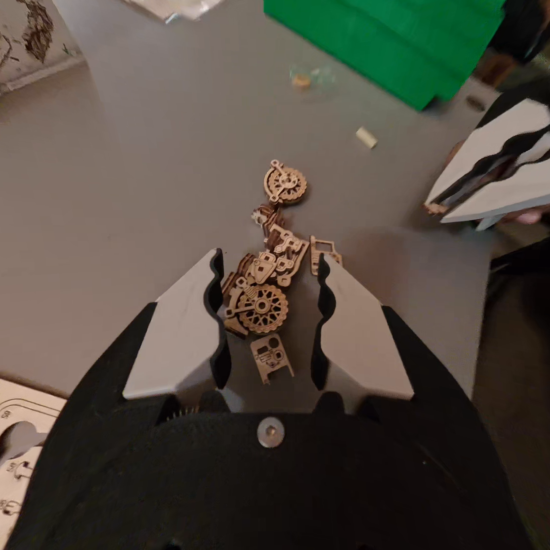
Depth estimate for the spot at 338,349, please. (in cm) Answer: Its depth is about 7.3 centimeters.
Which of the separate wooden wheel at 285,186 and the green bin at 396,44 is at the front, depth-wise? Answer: The separate wooden wheel is the nearer one.
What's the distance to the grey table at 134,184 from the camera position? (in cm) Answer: Its depth is about 18.8 centimeters.
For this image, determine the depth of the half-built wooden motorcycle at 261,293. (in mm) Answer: Roughly 162 millimeters.
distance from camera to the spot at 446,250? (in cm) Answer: Roughly 23.6 centimeters from the viewpoint.
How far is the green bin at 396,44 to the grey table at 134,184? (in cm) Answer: About 34.1 centimeters.
